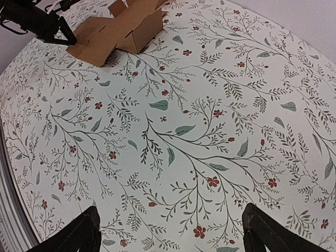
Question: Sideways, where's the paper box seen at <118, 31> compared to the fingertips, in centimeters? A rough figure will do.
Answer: 13 cm left

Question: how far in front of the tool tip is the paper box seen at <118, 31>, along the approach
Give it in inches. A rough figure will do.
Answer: 16 in

